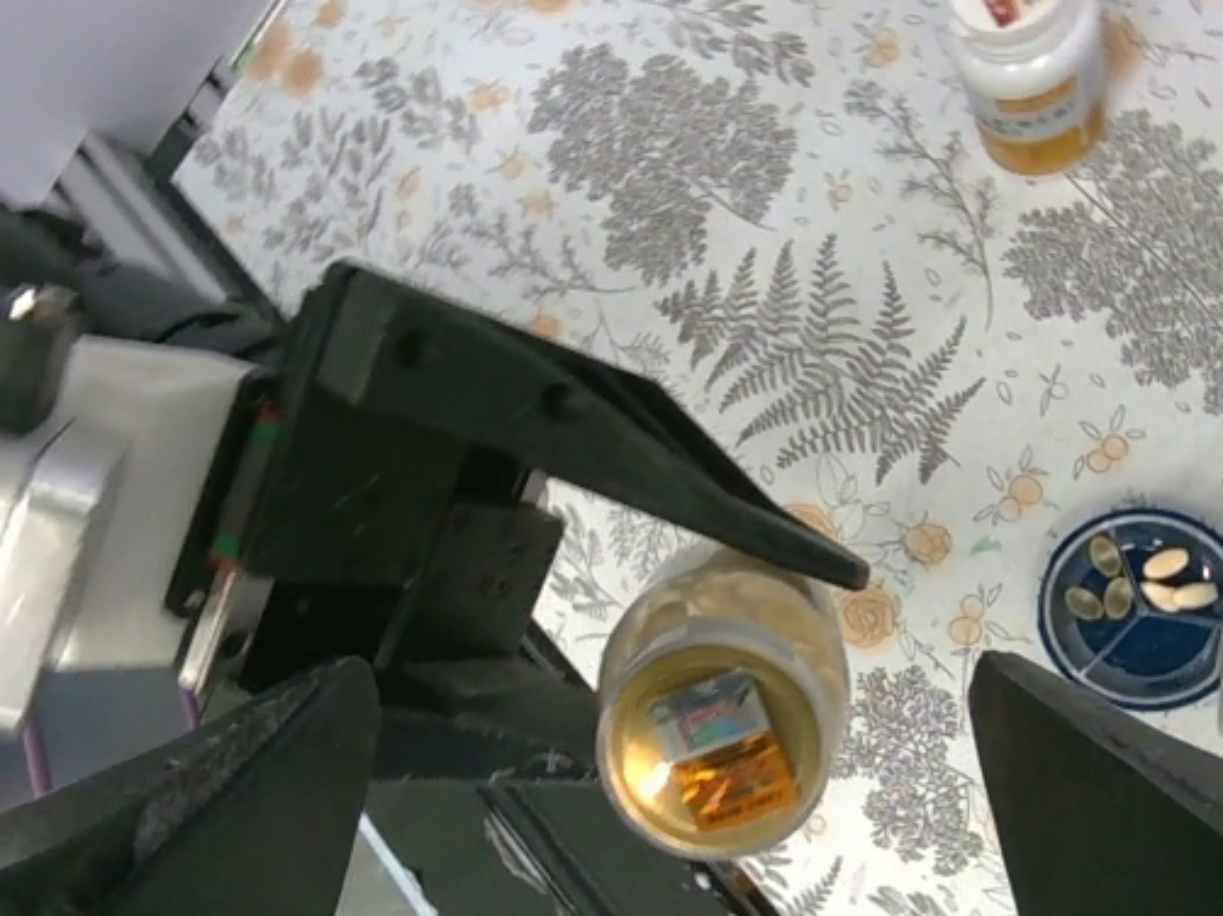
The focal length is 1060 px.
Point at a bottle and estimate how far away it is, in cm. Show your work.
Pixel: (1022, 1)
Edges: (956, 63), (1102, 55)
Size in the image = √((1102 − 956)² + (63 − 55)²) = 146 px
Real size ≈ 5.0 cm
Distance from the camera = focal length × real size ÷ size in the image = 1060 × 5.0 ÷ 146 = 36.3 cm
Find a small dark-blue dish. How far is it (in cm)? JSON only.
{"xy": [1136, 654], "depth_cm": 39.3}
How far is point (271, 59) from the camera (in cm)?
63.2
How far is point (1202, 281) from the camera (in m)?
0.403
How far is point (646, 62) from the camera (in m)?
0.520
